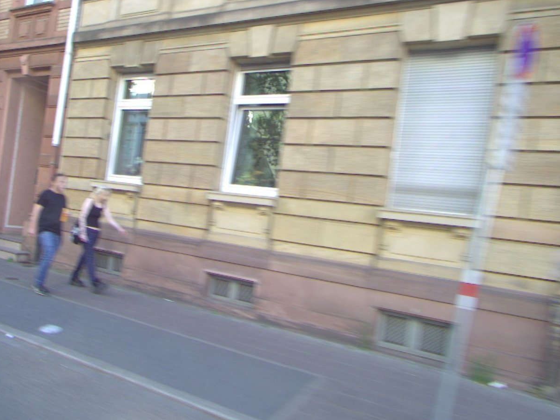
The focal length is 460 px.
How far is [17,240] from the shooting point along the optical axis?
377 inches

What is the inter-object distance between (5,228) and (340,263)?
833 cm

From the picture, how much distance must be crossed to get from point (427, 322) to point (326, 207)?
1929 mm

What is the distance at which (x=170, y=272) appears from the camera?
7537mm

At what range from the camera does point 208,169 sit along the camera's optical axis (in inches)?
294

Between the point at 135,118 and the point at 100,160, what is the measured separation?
1184 mm

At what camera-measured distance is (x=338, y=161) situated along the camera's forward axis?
657 centimetres

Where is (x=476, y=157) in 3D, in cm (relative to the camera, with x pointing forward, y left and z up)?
(618, -245, 63)

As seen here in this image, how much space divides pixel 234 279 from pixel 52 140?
5178 millimetres

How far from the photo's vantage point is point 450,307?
19.0 feet

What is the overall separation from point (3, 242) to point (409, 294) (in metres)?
8.48

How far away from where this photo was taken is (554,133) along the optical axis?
5.59 metres

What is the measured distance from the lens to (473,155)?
20.2 feet

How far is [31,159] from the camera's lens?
10.8 m

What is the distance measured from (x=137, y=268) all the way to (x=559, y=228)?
20.0 feet

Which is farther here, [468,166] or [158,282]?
[158,282]

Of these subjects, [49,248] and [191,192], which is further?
[191,192]

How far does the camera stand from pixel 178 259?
24.5ft

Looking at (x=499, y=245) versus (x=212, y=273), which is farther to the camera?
(x=212, y=273)

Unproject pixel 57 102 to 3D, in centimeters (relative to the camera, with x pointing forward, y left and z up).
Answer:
(916, 465, 216)

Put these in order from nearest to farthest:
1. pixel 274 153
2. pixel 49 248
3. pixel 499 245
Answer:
1. pixel 499 245
2. pixel 49 248
3. pixel 274 153

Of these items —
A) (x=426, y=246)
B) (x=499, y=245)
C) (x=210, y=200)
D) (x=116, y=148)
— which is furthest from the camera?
(x=116, y=148)

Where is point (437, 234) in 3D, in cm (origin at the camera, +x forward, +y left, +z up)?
(600, -194, -30)
